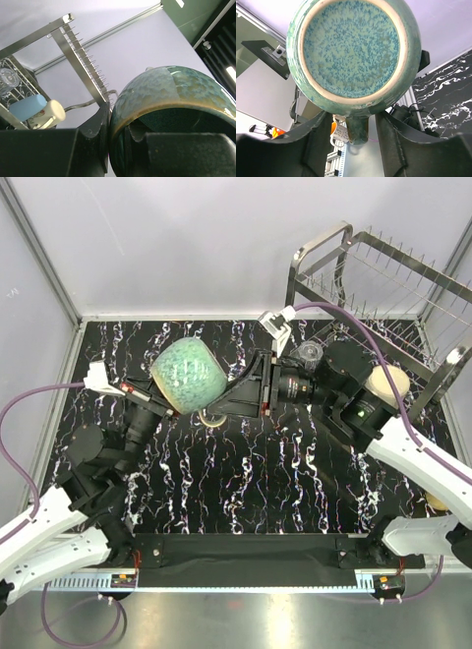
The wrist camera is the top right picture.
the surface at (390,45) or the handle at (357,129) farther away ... The handle at (357,129)
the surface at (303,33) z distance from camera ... 9.6 cm
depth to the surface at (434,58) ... 69.5 cm
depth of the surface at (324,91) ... 10.3 cm
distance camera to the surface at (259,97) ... 149.0 cm
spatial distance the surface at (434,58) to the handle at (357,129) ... 70.0 cm
